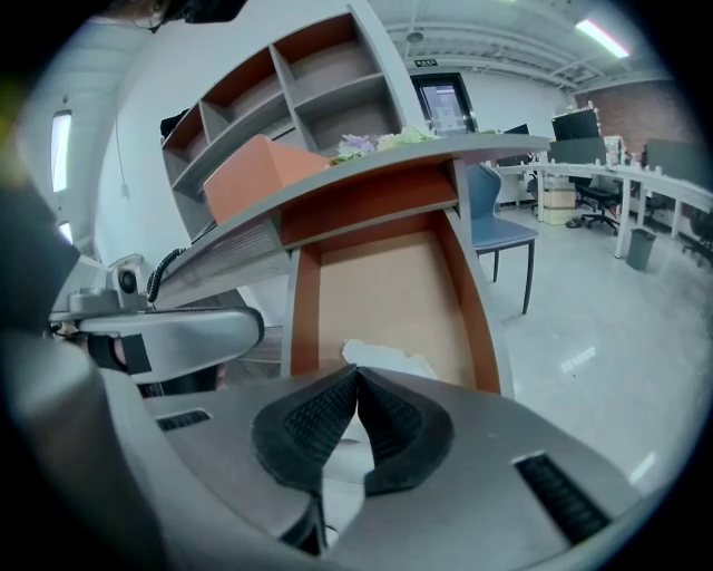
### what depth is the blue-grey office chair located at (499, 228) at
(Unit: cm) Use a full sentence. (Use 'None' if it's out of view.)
From the viewpoint of this photo, the blue-grey office chair located at (499, 228) is 65.4 centimetres away.

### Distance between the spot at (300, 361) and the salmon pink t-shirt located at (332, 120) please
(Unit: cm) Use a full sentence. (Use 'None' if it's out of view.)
None

